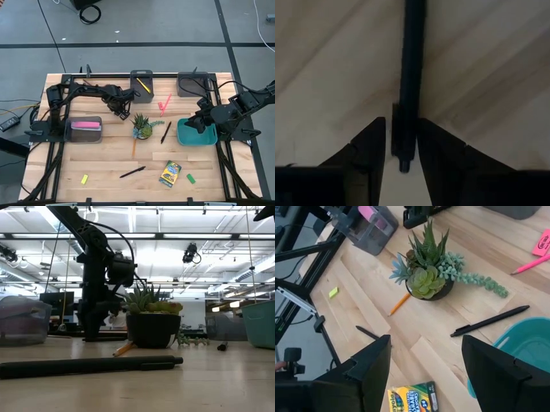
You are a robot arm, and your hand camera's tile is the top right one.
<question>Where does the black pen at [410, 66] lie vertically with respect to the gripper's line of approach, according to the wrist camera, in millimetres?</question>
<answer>33 mm up.</answer>
